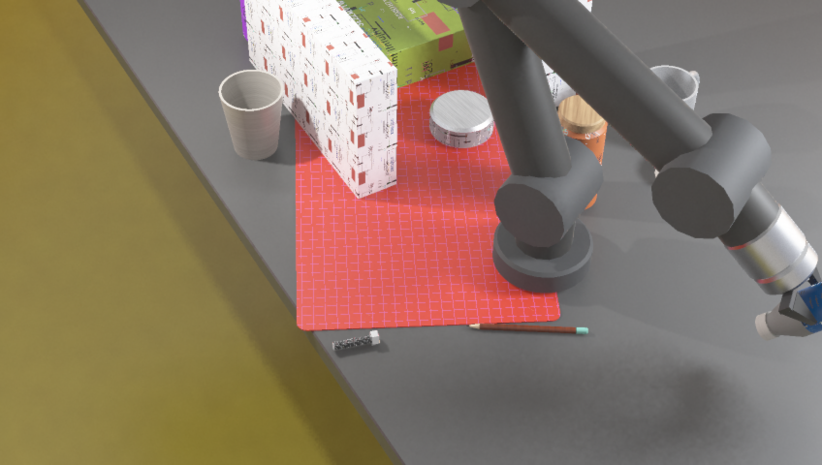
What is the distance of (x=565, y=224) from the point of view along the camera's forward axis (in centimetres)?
160.1

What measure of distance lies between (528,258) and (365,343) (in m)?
0.221

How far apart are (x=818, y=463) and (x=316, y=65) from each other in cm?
75.4

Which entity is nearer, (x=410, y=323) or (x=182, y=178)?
(x=410, y=323)

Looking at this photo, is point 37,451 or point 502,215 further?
point 37,451

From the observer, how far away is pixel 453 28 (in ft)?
6.380

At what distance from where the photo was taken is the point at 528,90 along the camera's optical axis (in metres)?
1.541

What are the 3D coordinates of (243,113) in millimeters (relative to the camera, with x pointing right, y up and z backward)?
(-209, 148, -1780)

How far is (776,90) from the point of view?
77.32 inches

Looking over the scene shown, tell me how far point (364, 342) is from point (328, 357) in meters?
0.046

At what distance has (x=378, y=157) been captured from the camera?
69.62 inches

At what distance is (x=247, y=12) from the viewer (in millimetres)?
1923

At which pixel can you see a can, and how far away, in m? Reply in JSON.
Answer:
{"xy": [460, 119], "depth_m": 1.857}

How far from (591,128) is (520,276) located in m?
0.196

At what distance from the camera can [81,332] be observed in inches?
104.72

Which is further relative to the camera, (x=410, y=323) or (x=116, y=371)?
(x=116, y=371)

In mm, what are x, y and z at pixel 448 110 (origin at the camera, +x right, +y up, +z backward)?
(49, 160, -1868)

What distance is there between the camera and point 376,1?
1.986 metres

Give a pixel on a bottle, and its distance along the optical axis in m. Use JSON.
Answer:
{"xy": [789, 325], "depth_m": 1.531}
